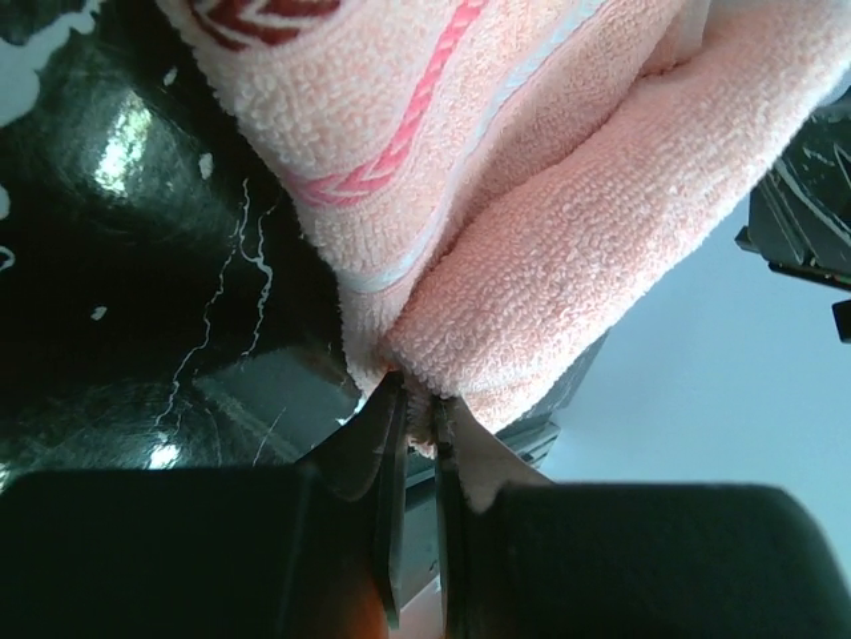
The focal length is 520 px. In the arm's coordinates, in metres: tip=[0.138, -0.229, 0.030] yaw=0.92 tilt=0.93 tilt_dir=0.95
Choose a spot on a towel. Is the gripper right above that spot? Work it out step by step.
Towel: pixel (497, 167)
Spot straight below the gripper: (353, 348)
Gap right in the picture ≈ 0.047 m
Gap up in the picture ≈ 0.047 m
Picture right, in the arm's axes = (cos(yaw), sin(yaw)) = (cos(0.92), sin(0.92)) = (0.606, 0.796)
Picture up, in the arm's axes = (-sin(yaw), cos(yaw)) = (-0.796, 0.606)
Move = gap right · picture right + gap up · picture up = 0.047 · (0.606, 0.796) + 0.047 · (-0.796, 0.606) = (-0.009, 0.066) m
Target = tip + move = (0.138, -0.229) + (-0.009, 0.066) = (0.129, -0.163) m
Distance to move = √((-0.009)² + 0.066²) = 0.067 m
Lined up (within 0.02 m)? 0.067 ≥ 0.02, so no
